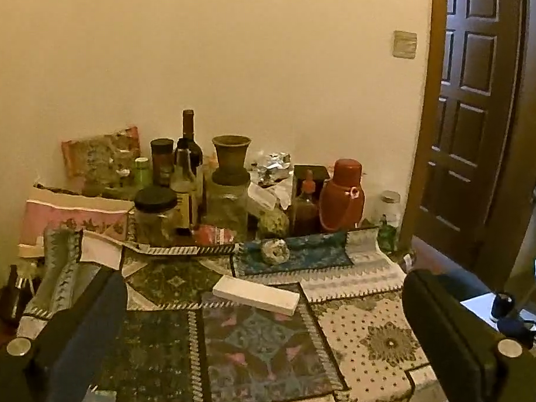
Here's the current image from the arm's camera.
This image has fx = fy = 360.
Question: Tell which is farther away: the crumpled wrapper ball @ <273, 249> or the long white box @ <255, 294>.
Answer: crumpled wrapper ball

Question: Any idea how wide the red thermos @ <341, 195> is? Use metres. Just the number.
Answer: 0.100

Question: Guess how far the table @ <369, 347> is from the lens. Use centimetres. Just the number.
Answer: 51.6

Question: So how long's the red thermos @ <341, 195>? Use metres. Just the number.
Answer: 0.160

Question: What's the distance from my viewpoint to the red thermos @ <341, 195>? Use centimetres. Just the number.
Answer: 78.0

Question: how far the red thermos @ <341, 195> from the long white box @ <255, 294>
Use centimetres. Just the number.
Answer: 29.5

